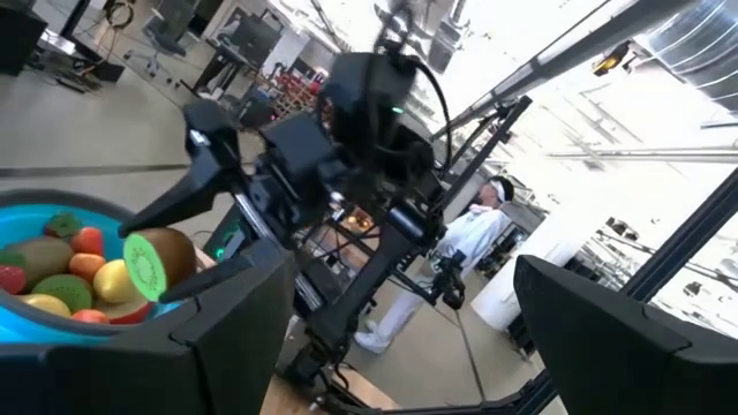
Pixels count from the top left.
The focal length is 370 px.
Operator: To widen the gripper's gap from the blue bowl at pixel (29, 324), is a move to the left or to the right needed?
Robot: Right.
Operator: To place the strawberry at pixel (85, 242) at the horizontal centre of the image, should we move it left or right?
Robot: Right.
Operator: On the screen, to get to the blue bowl at pixel (29, 324), which vertical direction does the strawberry at pixel (85, 242) need to take?
Robot: Down.
